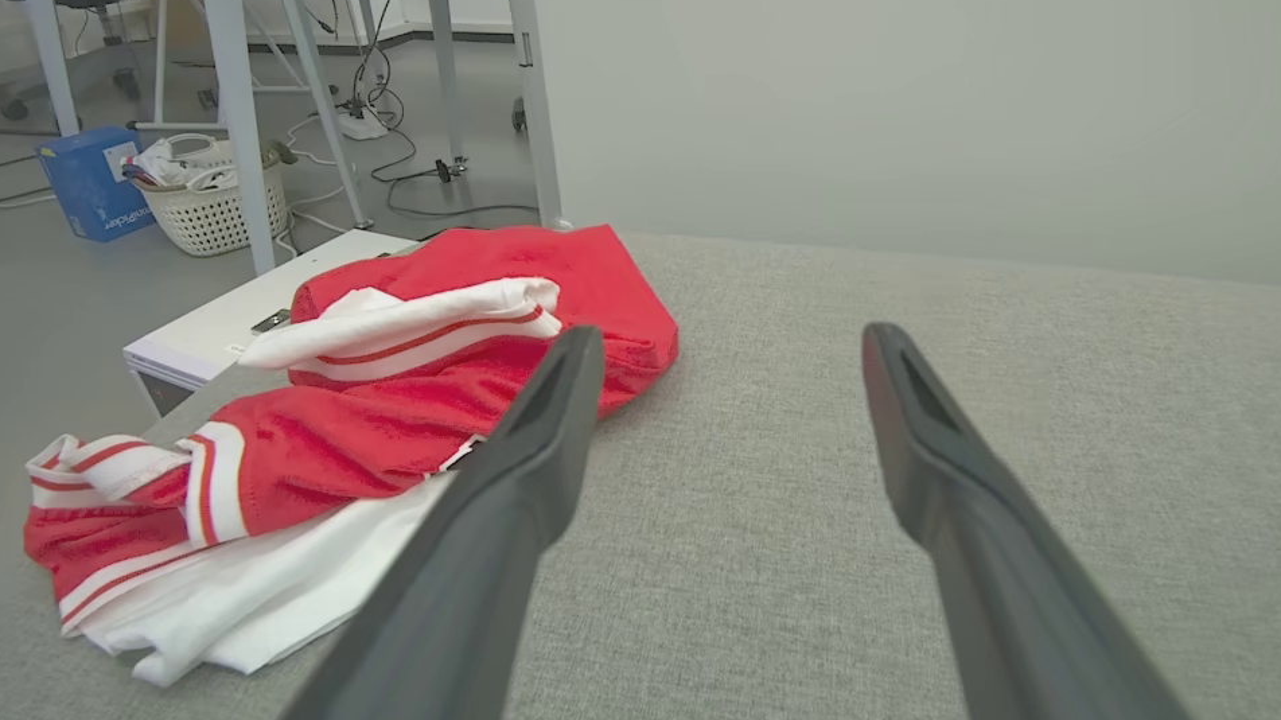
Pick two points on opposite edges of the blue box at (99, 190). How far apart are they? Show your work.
Real span ≈ 21.3 cm
Endpoints: (83, 131), (112, 238)
Apparent span = sqrt((112 - 83)^2 + (238 - 131)^2) = 111 px
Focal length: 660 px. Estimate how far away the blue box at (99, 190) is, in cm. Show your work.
Distance from the camera = focal length * real span / apparent span = 660 * 21.3 / 111 = 126.6 cm
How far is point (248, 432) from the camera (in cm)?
25.3
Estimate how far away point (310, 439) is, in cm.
24.9
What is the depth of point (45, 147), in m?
1.23
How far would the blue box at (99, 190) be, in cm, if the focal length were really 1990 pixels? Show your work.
Distance from the camera = focal length * real span / apparent span = 1990 * 21.3 / 111 = 381.9 cm
